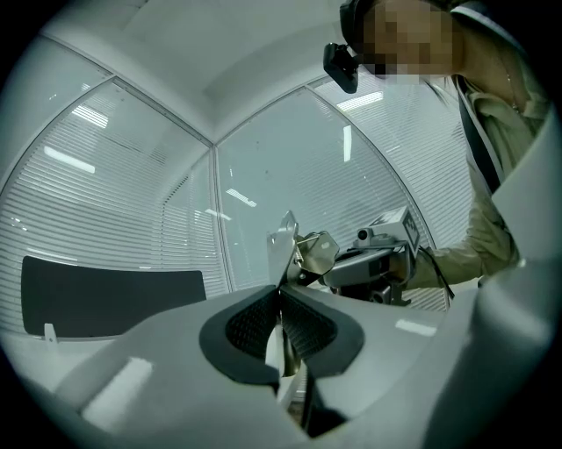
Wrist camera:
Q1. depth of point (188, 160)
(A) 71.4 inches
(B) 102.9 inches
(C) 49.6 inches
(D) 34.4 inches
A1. D

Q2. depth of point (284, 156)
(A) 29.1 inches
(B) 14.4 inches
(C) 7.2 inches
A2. A

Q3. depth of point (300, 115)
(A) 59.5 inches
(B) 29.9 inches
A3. B

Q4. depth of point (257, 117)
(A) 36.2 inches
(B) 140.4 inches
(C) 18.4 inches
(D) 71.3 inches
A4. A

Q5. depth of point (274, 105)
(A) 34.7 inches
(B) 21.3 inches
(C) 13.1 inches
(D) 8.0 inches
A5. A

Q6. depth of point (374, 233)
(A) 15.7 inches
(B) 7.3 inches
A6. B

